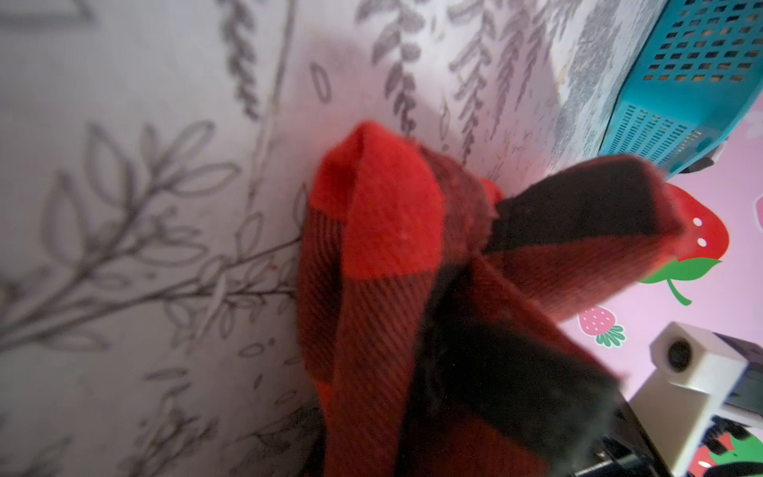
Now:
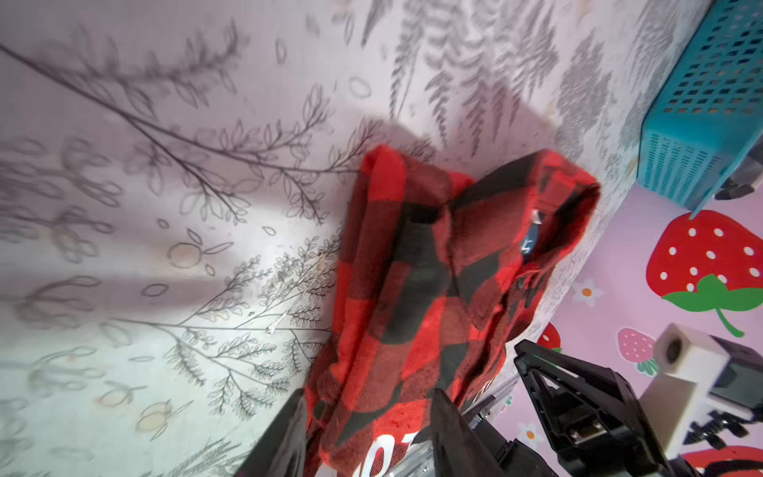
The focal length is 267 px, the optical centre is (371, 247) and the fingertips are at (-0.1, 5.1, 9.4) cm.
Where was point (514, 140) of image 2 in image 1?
[517, 130]
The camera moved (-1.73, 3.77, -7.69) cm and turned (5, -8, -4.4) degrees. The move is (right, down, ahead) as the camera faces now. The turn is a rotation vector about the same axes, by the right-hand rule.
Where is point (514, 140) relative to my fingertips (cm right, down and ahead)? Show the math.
Same point in image 1: (517, 130)
Lens distortion: small
Corrected for the turn = (517, 130) rotated by (-5, 8, 4.4) degrees = (572, 161)
Disparity in x = 572 - 514 = 58 px
Pixels from centre = 572 - 371 = 201 px
Depth = (focal length * move right - pixels from centre * move ahead) / disparity = (267 * (-1.73) - 201 * (-7.69)) / 58 = (-461.91 - (-1545.69)) / 58 = 1083.78 / 58 = 18.7 cm
Right of the camera: about 10.0 cm
Down from the camera: about -7.1 cm
Offset = (right, down, depth) - fingertips = (10.0, -7.1, 18.7) - (-0.1, 5.1, 9.4) = (10.1, -12.2, 9.3) cm
Is that point where the fingertips would close? no
